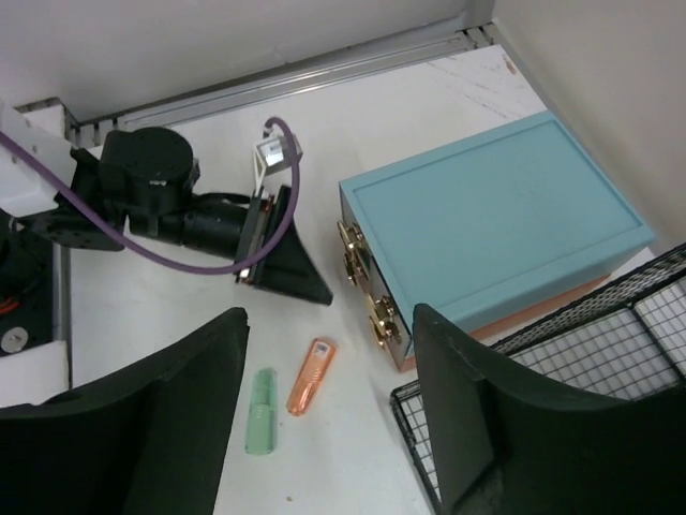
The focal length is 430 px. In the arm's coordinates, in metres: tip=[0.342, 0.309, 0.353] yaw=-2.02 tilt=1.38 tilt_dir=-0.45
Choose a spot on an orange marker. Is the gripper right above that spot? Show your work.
Orange marker: pixel (323, 349)
Spot straight below the gripper: (343, 433)
Gap right in the image ≈ -0.022 m
Gap up in the image ≈ 0.084 m
Image right, in the arm's axes = (cos(yaw), sin(yaw)) = (cos(-2.02), sin(-2.02)) = (-0.434, -0.901)
Image up, in the arm's axes = (-sin(yaw), cos(yaw)) = (0.901, -0.434)
Move = gap right × image right + gap up × image up = -0.022 × (-0.434, -0.901) + 0.084 × (0.901, -0.434) = (0.085, -0.017) m
Target = tip + move = (0.342, 0.309) + (0.085, -0.017) = (0.427, 0.292) m
Distance to move = √(0.085² + (-0.017)²) = 0.087 m
Lined up (within 0.02 m)? 0.087 ≥ 0.02, so no
